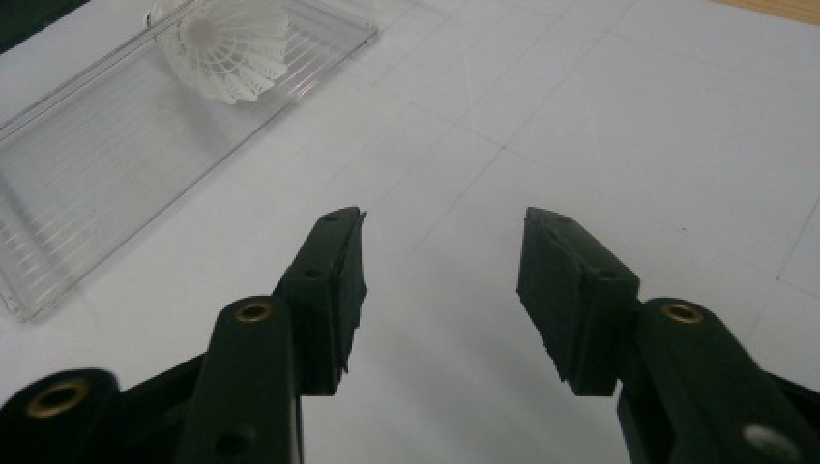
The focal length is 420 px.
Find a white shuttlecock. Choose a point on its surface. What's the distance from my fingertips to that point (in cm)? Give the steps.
Where the fingertips would meet: at (442, 256), depth ≈ 11.2 cm
White shuttlecock: at (231, 43), depth ≈ 24.2 cm
Ahead = object depth - fingertip depth = 24.2 - 11.2 = 13.0 cm
Right of the fingertips ≈ -11.2 cm
Down from the fingertips ≈ -11.5 cm
Straight-line distance = sqrt(ahead^2 + right^2 + down^2) = sqrt(13.0^2 + (-11.2)^2 + (-11.5)^2) = 20.7 cm
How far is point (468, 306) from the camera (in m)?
0.17
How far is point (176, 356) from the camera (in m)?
0.18
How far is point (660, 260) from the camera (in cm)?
16.7
